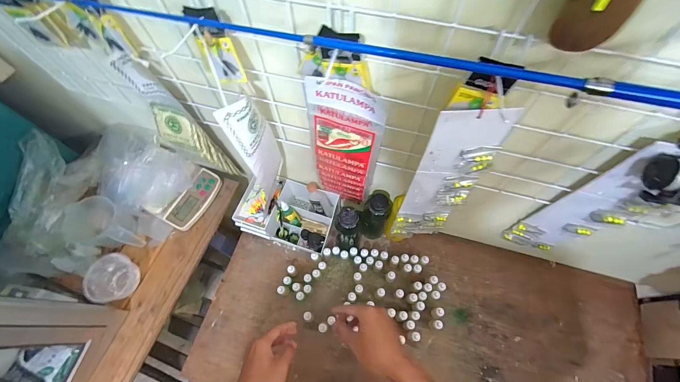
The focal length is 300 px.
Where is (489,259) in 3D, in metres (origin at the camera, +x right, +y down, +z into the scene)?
(0.389, 0.180, 0.781)

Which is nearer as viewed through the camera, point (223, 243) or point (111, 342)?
point (111, 342)

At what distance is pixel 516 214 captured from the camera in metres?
0.640

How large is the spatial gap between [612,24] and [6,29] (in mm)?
825

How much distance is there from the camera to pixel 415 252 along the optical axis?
2.523 ft

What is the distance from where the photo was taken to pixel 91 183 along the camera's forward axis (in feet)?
2.420

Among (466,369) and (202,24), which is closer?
(202,24)

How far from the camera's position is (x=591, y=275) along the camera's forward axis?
0.731 meters

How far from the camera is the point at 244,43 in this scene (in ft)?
1.316

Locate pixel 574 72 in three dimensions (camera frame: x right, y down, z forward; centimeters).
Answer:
(23.3, -11.7, 29.7)

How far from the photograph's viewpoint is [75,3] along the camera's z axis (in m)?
0.381

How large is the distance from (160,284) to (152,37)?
0.509m

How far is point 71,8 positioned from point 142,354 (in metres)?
0.634

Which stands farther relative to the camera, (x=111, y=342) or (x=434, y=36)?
(x=111, y=342)

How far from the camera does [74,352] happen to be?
1.871 feet

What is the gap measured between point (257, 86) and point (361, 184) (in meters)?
0.264

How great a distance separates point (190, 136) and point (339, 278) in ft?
1.548

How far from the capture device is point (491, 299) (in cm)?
72.8

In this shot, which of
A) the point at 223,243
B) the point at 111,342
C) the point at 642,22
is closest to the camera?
the point at 642,22

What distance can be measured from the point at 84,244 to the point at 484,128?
835 millimetres

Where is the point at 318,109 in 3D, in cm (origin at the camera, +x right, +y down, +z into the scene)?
(-3.1, -12.1, 44.4)

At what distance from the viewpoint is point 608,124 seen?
1.158 ft

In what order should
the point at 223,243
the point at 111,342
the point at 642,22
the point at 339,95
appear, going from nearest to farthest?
1. the point at 642,22
2. the point at 339,95
3. the point at 111,342
4. the point at 223,243
